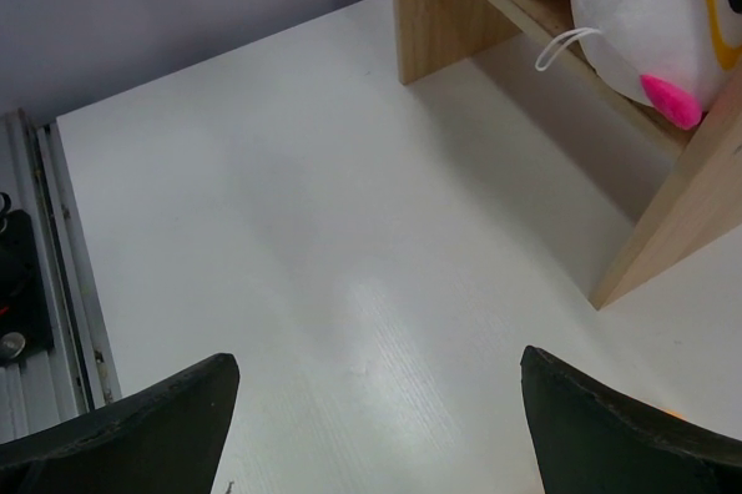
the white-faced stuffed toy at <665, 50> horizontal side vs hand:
right
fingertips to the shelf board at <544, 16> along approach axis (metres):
0.309
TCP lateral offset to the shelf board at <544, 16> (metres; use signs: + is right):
0.117
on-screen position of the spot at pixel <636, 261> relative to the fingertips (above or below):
above
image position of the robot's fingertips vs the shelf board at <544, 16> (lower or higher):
lower
